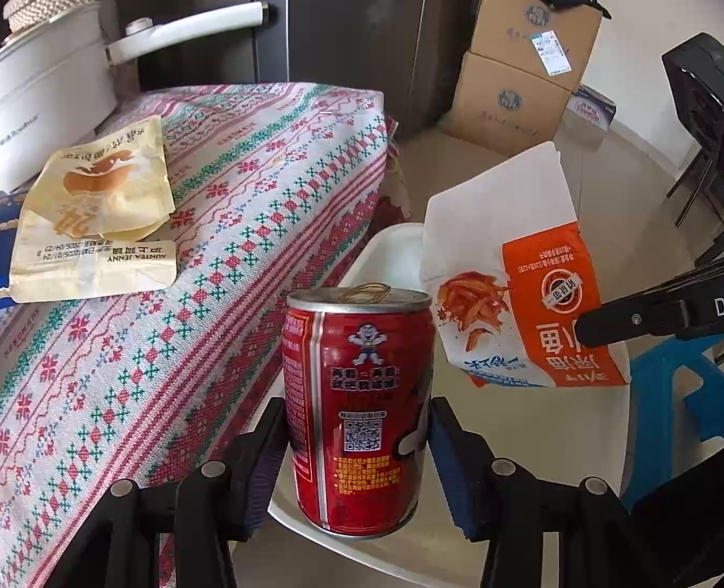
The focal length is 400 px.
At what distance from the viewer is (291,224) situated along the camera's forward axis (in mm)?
166

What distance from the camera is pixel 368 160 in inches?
8.71

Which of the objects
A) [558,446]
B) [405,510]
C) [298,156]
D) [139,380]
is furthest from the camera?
[558,446]

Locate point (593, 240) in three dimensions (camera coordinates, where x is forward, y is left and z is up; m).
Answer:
(0.755, -0.643, 0.166)

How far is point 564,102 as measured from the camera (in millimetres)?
734

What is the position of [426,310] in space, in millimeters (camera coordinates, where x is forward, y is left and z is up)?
(90, -18, -4)

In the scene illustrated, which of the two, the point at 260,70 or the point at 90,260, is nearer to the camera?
the point at 90,260

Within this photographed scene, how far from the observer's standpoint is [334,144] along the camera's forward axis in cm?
20.2

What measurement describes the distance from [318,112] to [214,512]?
0.250 m

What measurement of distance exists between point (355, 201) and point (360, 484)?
0.173 metres

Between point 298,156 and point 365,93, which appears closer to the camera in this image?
point 298,156

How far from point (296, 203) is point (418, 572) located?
7.74 inches

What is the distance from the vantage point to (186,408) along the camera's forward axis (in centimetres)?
11.4

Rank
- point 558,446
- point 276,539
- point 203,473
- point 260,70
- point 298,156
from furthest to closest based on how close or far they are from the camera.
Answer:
1. point 260,70
2. point 276,539
3. point 558,446
4. point 298,156
5. point 203,473

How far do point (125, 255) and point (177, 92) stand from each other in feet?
1.111

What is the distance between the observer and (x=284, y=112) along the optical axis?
9.95 inches

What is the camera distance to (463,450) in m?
0.075

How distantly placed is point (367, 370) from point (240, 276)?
91mm

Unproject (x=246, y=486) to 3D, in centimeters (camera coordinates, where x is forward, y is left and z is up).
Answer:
(6.1, 2.6, -4.2)

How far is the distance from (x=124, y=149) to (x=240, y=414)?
0.608 feet

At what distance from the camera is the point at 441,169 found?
81.3 cm

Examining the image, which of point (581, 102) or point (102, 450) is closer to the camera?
point (102, 450)

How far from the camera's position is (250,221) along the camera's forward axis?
16.2 centimetres
